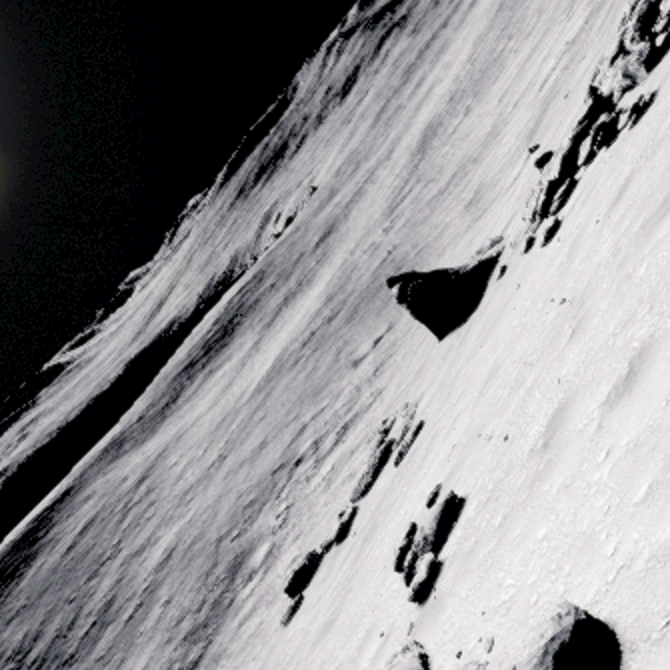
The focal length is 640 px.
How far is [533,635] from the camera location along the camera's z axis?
121 inches

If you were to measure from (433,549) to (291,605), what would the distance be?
916cm

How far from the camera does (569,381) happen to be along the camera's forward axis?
227 inches

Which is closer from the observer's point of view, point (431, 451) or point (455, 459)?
point (455, 459)

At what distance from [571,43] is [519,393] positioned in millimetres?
26431

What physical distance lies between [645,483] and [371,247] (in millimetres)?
34470

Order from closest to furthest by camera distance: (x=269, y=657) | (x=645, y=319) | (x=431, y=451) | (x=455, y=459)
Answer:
1. (x=645, y=319)
2. (x=455, y=459)
3. (x=431, y=451)
4. (x=269, y=657)

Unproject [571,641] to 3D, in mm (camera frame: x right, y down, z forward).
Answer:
(1004, 1327, 2905)

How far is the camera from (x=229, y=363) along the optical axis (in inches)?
2228

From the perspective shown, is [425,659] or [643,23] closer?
[425,659]

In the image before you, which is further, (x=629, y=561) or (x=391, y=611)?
(x=391, y=611)

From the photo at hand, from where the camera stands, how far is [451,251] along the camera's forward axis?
82.3 ft

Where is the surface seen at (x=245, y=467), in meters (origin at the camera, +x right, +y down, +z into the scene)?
(-4.11, 5.84, 28.11)

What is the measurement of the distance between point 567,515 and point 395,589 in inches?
180

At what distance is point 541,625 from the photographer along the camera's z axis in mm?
3099

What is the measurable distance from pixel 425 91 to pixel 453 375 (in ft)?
223

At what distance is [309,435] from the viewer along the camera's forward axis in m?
24.7

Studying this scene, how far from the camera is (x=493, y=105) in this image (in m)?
35.8

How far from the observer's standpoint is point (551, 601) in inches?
146

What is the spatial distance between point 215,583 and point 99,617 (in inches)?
517

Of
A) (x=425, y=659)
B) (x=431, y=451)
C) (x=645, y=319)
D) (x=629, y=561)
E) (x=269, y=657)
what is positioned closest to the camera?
(x=629, y=561)

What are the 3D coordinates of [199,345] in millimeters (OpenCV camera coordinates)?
(-15851, 1168, 72014)

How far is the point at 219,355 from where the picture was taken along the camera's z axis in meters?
62.3
